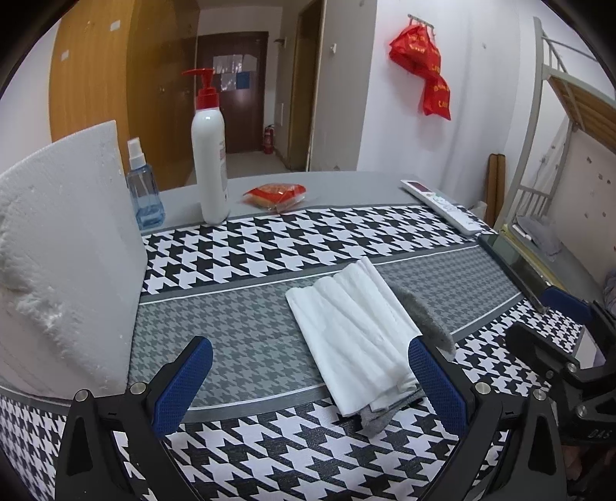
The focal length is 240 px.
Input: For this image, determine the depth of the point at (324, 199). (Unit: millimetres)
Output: 360 millimetres
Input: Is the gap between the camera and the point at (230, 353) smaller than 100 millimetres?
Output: No
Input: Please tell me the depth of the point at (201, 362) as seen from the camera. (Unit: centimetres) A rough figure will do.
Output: 10 centimetres
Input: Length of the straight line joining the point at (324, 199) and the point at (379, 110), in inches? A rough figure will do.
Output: 44 inches
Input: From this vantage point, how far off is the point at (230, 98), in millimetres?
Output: 2695 millimetres
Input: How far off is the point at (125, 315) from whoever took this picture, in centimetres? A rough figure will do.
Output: 15 centimetres
